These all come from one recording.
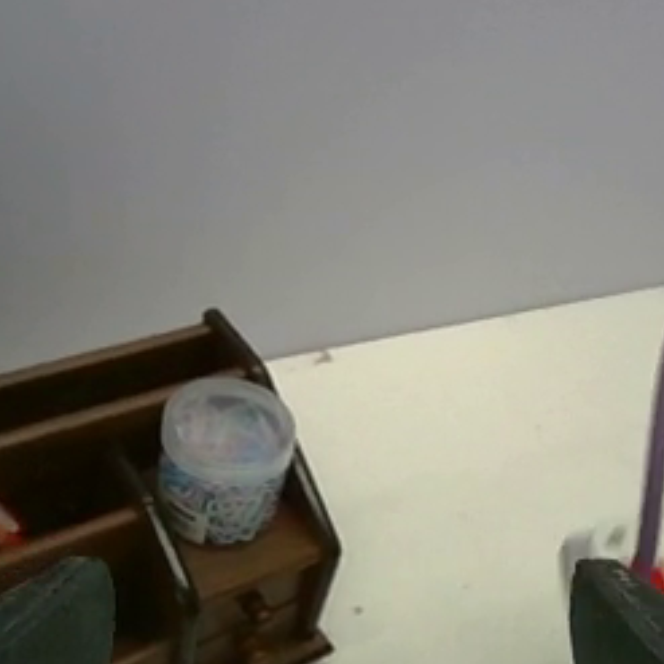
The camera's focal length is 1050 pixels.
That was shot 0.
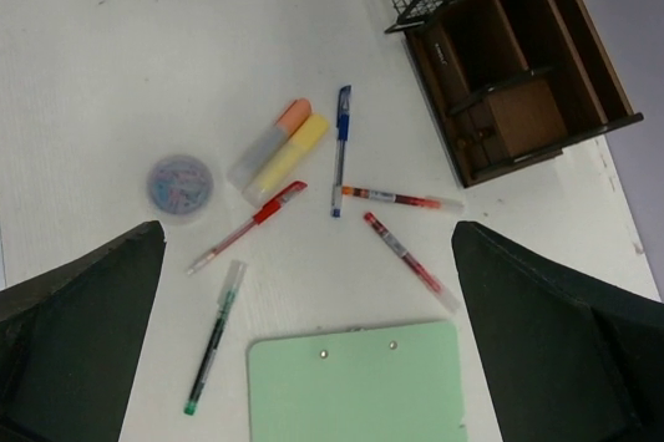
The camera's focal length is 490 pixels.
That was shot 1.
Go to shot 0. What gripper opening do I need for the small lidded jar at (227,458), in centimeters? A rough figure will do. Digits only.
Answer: 6
